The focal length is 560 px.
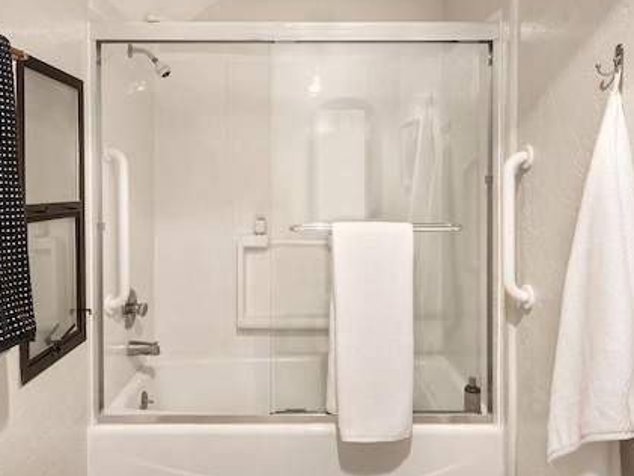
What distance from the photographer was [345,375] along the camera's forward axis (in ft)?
6.36

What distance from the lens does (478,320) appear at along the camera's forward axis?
6.86 ft

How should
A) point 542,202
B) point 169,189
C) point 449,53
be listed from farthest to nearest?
point 169,189 > point 449,53 > point 542,202

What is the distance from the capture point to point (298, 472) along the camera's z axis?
202cm

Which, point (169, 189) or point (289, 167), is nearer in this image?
point (289, 167)

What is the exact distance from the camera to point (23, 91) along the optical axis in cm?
159

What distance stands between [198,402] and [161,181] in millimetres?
1005

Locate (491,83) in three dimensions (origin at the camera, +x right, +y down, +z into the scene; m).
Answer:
(0.63, -0.55, 2.06)

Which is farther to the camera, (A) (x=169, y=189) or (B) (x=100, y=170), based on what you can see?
(A) (x=169, y=189)

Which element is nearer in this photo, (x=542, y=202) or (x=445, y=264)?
(x=542, y=202)

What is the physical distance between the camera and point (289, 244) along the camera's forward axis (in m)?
2.06

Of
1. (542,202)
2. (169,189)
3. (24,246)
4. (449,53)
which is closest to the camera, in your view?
(24,246)

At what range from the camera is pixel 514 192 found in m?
1.82

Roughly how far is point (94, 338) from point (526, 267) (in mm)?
1554

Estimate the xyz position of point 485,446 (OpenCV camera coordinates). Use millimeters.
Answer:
(612, 759, 2039)

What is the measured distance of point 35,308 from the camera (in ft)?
5.38

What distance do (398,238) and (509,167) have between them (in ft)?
1.41

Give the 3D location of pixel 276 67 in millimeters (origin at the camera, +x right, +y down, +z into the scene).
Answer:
(-146, -607, 2027)

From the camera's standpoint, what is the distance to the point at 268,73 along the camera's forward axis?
2067 millimetres

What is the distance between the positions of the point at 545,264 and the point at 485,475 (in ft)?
2.82

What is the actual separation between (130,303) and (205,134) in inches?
31.0

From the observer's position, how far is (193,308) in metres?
2.62

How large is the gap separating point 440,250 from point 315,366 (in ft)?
2.03
